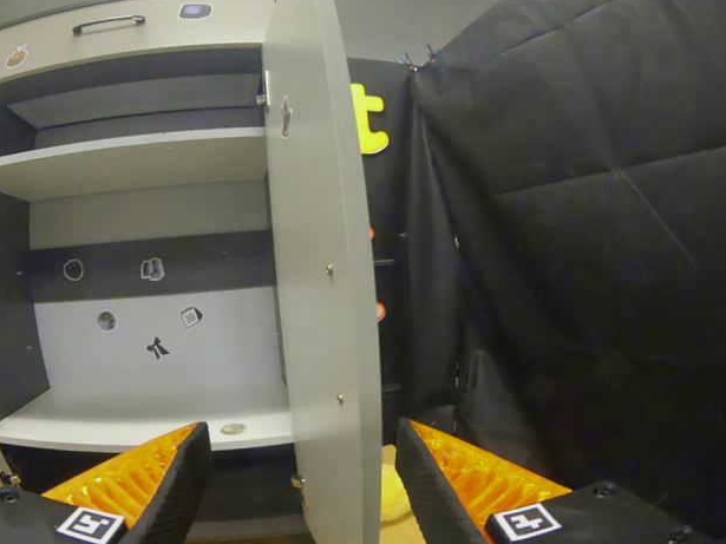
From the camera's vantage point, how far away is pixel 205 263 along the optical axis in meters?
0.242

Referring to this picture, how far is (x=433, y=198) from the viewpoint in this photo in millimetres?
446

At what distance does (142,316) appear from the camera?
0.226 meters

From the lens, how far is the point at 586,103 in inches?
9.11

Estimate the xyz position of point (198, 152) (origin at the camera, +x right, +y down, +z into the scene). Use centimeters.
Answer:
(-8.2, -7.0, 17.1)

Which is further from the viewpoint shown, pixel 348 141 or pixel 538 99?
pixel 538 99

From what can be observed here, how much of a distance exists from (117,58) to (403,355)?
397 millimetres

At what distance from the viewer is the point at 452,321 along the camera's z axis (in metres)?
0.427

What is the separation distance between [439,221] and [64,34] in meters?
0.416

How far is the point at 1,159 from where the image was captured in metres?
0.115

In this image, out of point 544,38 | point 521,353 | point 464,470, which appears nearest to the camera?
point 464,470

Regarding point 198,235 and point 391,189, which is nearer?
point 198,235

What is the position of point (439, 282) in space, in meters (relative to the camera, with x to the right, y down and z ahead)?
(0.089, 0.014, 0.431)

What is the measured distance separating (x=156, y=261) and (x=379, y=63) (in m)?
0.439

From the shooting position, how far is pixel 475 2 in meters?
0.706

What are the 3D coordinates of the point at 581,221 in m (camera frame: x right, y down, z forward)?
(0.175, -0.044, 0.263)

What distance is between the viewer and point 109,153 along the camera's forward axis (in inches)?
5.67

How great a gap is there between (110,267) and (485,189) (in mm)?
348

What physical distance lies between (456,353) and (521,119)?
290 mm

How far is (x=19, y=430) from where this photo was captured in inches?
5.10

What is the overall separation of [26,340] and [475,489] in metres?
0.273

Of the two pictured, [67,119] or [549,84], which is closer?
[67,119]

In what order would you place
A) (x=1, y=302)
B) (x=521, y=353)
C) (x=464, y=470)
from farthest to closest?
(x=521, y=353) > (x=1, y=302) > (x=464, y=470)
